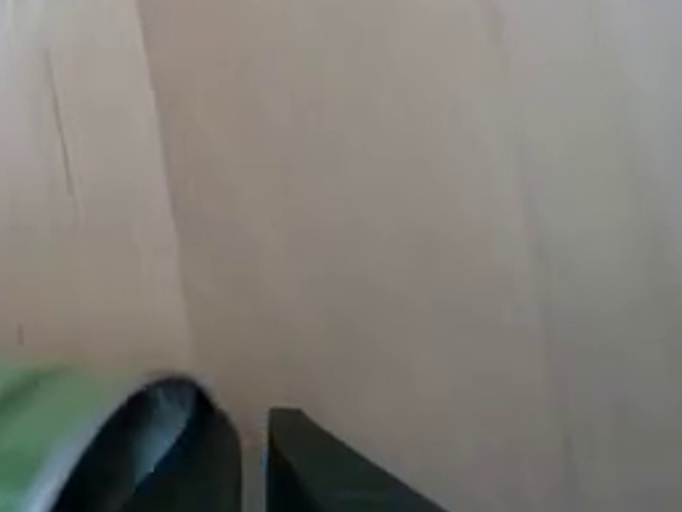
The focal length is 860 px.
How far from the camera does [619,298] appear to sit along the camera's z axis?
9.5cm

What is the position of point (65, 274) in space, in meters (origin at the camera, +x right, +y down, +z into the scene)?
(-0.041, 0.003, 0.124)

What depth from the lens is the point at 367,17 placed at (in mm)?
105

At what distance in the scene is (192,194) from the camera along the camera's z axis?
0.375 ft

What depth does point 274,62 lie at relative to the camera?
10.9 cm

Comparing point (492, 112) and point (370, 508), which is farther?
point (492, 112)

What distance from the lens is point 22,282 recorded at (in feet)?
0.42

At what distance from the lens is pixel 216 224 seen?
11.3cm

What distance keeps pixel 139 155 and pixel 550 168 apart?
2.10 inches

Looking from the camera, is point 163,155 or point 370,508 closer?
point 370,508

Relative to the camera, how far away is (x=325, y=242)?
107mm

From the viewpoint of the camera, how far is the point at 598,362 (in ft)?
0.31

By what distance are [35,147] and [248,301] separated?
0.04 meters

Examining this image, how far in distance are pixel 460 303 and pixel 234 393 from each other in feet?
0.11

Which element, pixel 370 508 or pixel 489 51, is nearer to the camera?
pixel 370 508

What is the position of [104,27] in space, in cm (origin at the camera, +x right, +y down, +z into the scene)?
(-3.3, -3.2, 11.8)

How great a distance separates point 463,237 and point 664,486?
0.108ft

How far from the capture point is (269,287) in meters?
0.11

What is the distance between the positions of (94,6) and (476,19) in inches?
2.08

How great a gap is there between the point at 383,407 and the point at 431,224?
23mm

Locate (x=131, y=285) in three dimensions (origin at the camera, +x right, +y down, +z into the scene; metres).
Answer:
(-0.030, 0.004, 0.119)
